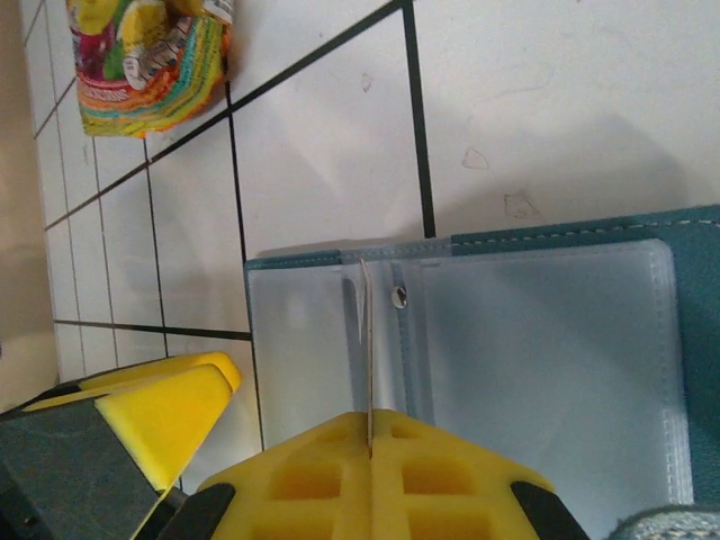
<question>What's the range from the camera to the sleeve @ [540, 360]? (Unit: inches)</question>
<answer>3.9 inches</answer>
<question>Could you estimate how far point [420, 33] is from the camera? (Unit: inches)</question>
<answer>4.8 inches</answer>
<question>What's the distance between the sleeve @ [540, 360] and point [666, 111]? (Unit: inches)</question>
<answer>2.2 inches</answer>
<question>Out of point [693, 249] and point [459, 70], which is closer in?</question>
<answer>Point [693, 249]</answer>
